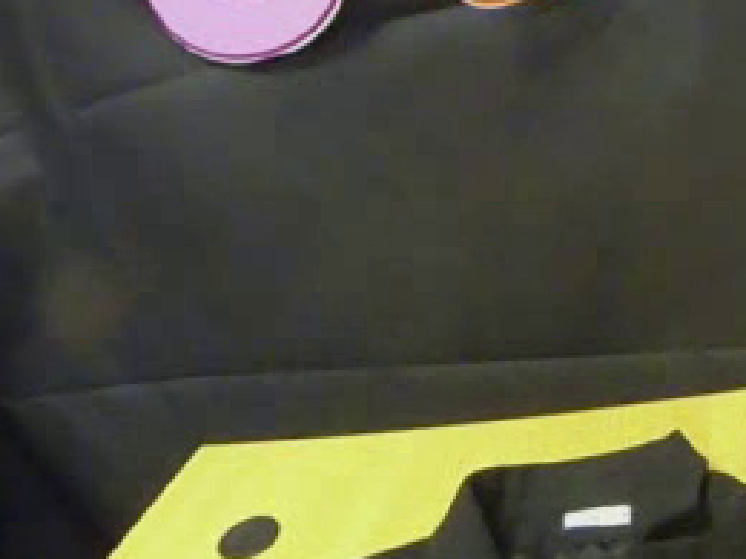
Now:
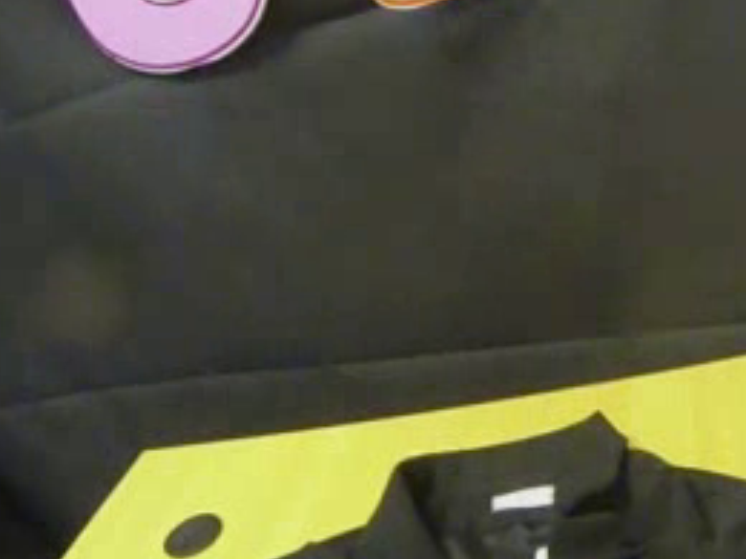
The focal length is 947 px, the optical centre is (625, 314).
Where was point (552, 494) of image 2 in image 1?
[627, 513]
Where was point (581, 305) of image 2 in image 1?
[662, 317]
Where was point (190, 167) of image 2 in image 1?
[262, 160]
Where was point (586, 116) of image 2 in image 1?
[675, 122]
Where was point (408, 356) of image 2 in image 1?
[482, 362]
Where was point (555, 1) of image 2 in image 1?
[644, 4]
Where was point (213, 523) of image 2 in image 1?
[270, 526]
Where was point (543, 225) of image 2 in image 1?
[625, 232]
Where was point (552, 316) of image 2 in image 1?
[633, 327]
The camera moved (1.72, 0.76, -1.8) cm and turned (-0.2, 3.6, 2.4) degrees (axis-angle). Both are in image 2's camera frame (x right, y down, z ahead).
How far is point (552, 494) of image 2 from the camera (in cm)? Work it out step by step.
In image 1: (627, 513)
Lens distortion: too large to triangulate
Depth by eye: about 53.9 cm
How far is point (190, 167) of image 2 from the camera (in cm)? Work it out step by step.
In image 1: (262, 160)
Lens distortion: too large to triangulate
Depth by eye: about 78.6 cm
